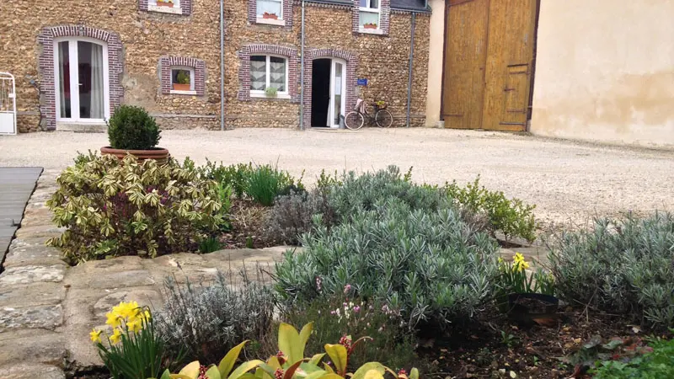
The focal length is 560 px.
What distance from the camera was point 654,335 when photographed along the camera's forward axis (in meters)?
1.98

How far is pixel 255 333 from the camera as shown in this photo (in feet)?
6.42

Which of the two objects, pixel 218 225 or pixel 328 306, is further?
pixel 218 225

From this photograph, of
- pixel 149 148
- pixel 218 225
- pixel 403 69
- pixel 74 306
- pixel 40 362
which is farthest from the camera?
pixel 403 69

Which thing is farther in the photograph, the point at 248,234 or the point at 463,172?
the point at 463,172

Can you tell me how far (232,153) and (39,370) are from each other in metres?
8.30

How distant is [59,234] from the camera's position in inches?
142

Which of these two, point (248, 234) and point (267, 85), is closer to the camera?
point (248, 234)

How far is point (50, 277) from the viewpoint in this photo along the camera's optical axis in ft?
8.86

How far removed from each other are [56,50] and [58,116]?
1612 millimetres

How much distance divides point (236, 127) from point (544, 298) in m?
14.5

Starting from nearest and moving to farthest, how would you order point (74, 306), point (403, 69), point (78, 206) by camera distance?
point (74, 306)
point (78, 206)
point (403, 69)

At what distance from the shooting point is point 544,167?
8664 millimetres

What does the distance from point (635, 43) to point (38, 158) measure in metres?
11.7

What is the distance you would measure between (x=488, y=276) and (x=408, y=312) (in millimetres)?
334

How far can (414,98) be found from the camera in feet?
61.2

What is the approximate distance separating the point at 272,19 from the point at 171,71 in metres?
3.25

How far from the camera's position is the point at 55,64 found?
1375 cm

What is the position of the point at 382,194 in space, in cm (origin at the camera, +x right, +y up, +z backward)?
(31, -3, -375)

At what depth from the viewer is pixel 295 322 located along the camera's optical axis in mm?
1845

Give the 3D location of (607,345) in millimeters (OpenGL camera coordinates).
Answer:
(869, -503, -1811)

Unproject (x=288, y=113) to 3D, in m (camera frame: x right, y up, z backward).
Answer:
(-1.45, 2.28, -16.81)

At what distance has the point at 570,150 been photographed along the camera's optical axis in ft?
37.4
